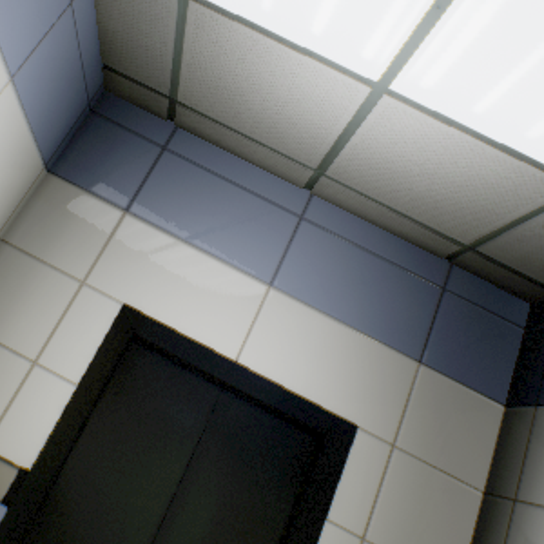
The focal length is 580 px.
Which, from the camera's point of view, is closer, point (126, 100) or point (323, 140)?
point (323, 140)

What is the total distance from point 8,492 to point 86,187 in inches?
66.4

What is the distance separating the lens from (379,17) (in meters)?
2.17

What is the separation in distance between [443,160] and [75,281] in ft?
7.02

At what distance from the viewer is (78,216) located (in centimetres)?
345

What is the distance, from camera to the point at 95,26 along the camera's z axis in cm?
297

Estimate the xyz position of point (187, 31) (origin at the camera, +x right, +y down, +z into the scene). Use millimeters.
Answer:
(-424, -1207, 2725)

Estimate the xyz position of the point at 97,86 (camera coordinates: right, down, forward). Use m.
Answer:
(-1.12, -1.19, 3.49)

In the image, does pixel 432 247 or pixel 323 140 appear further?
pixel 432 247

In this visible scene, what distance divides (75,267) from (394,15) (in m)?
2.27

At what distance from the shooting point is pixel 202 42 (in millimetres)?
2762

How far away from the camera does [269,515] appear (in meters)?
3.45

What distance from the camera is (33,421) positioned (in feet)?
10.4

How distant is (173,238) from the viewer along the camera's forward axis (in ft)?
11.6

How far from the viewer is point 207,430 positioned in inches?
136

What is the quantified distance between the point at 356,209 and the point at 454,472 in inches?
62.5

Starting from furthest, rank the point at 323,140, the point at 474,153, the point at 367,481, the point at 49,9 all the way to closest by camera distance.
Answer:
the point at 367,481 > the point at 323,140 > the point at 474,153 > the point at 49,9

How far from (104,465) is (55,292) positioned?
973 millimetres

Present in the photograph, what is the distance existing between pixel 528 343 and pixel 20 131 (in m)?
3.19

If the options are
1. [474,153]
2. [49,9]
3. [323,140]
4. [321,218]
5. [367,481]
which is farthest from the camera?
[321,218]

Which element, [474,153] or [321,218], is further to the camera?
[321,218]

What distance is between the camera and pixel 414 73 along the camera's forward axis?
2389mm

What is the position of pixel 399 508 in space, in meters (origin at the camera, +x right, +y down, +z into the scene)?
(0.67, 1.24, 3.49)
